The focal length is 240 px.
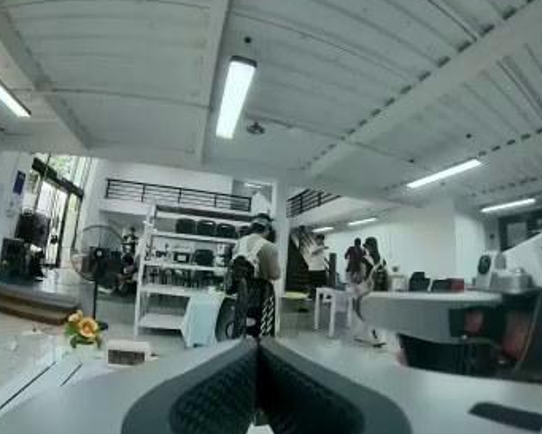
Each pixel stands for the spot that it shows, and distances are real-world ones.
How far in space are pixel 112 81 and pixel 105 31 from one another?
735 mm

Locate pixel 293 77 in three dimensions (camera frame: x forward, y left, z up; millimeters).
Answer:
(2168, -228, 1369)

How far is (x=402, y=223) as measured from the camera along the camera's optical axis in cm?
543.3

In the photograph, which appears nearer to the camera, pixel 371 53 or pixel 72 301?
pixel 371 53

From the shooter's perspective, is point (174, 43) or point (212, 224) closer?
point (174, 43)

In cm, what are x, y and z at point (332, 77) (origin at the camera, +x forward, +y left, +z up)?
(213.2, -61.1, 136.1)

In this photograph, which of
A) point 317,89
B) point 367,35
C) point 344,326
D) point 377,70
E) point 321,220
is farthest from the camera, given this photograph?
point 321,220

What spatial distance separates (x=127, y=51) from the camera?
5.733 feet

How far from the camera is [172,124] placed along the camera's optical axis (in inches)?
119.33

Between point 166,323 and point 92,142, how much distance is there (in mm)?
3188

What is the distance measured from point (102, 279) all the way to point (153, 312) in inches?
49.42

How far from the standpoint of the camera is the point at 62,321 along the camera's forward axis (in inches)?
95.86

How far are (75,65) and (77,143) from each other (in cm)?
187.1

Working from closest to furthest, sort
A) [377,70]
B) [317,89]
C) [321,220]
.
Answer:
[377,70] < [317,89] < [321,220]

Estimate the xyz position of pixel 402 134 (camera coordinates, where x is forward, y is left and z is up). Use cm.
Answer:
(295.0, -177.7, 111.7)

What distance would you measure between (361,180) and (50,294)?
5.954m

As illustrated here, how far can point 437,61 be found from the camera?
1714 millimetres

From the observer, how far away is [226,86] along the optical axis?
1.837 meters

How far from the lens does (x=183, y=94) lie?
95.54 inches

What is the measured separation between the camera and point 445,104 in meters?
2.225

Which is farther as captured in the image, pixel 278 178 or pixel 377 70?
pixel 278 178

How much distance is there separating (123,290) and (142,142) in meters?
2.773

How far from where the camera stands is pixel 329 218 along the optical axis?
5756mm
